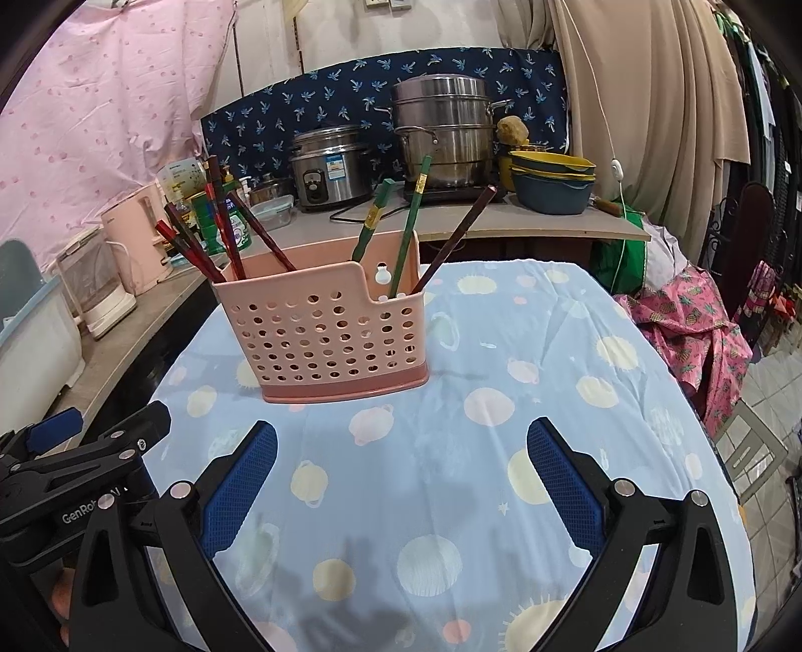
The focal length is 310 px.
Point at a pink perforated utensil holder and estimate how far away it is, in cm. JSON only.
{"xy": [316, 333], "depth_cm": 26.7}
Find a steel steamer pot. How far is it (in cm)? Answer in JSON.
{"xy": [441, 114], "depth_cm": 62.9}
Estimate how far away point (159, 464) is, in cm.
24.8
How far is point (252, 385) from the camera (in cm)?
33.6
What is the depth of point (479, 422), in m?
0.271
